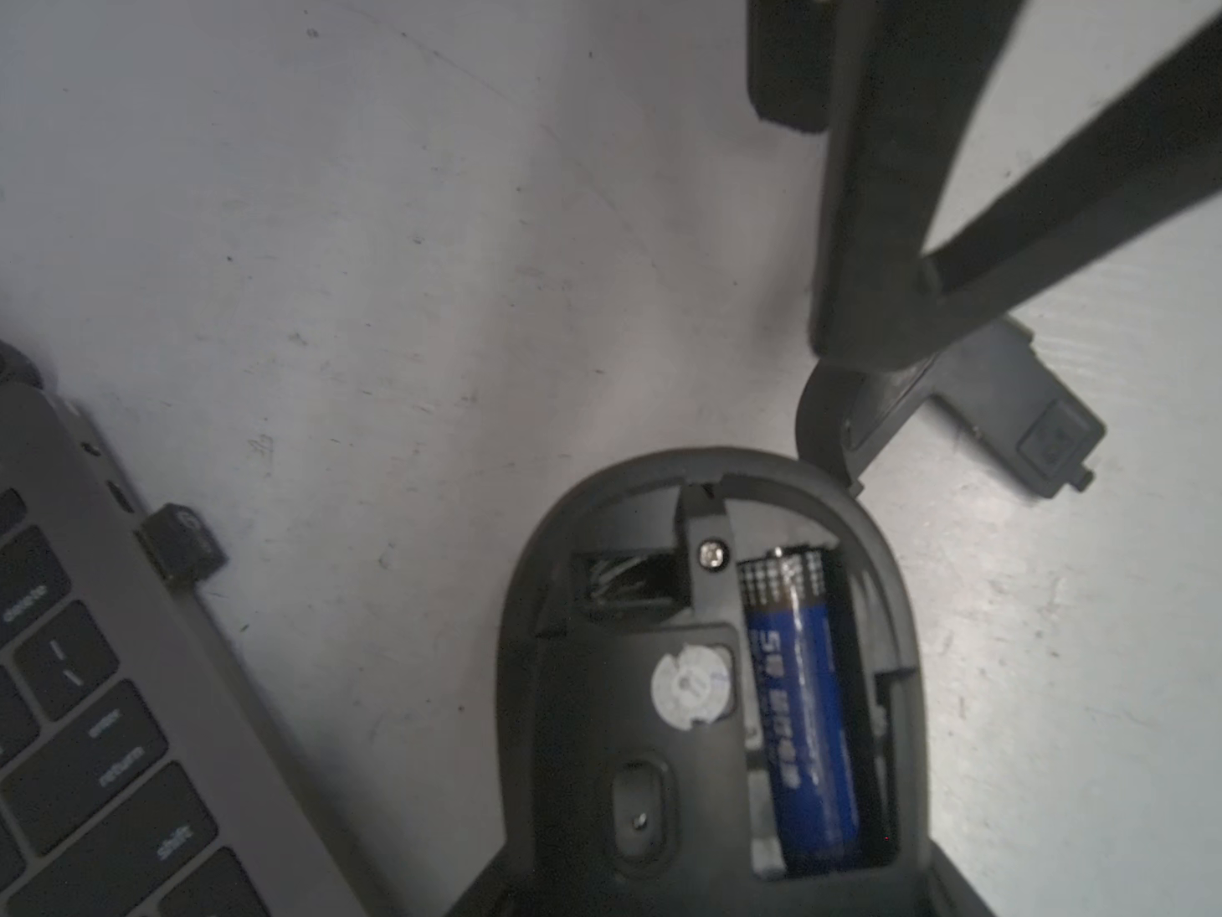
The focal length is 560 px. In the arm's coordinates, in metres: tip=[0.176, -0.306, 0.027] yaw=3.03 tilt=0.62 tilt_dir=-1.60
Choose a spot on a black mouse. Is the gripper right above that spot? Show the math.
Black mouse: at (707, 692)
Where the gripper would land: (669, 835)
Error right in the image ~ 0.006 m
Error up in the image ~ 0.024 m
Image right, in the arm's axes = (cos(yaw), sin(yaw)) = (cos(3.03), sin(3.03)) = (-0.994, 0.111)
Image up, in the arm's axes = (-sin(yaw), cos(yaw)) = (-0.111, -0.994)
Move = error right * image right + error up * image up = 0.006 * (-0.994, 0.111) + 0.024 * (-0.111, -0.994) = (-0.009, -0.023) m
Goal = tip + move = (0.176, -0.306) + (-0.009, -0.023) = (0.167, -0.329) m
Distance to move = sqrt((-0.009)**2 + (-0.023)**2) = 0.025 m
Lined up (within 0.02 m)? 0.025 >= 0.02, so no
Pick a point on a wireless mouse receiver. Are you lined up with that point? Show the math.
Wireless mouse receiver: at (182, 542)
Where the gripper would land: (669, 835)
Error right in the image ~ -0.101 m
Error up in the image ~ 0.048 m
Image right, in the arm's axes = (cos(yaw), sin(yaw)) = (cos(3.03), sin(3.03)) = (-0.994, 0.111)
Image up, in the arm's axes = (-sin(yaw), cos(yaw)) = (-0.111, -0.994)
Move = error right * image right + error up * image up = -0.101 * (-0.994, 0.111) + 0.048 * (-0.111, -0.994) = (0.095, -0.059) m
Goal = tip + move = (0.176, -0.306) + (0.095, -0.059) = (0.271, -0.365) m
Distance to move = sqrt(0.095**2 + (-0.059)**2) = 0.112 m
Lined up (within 0.02 m)? 0.112 >= 0.02, so no
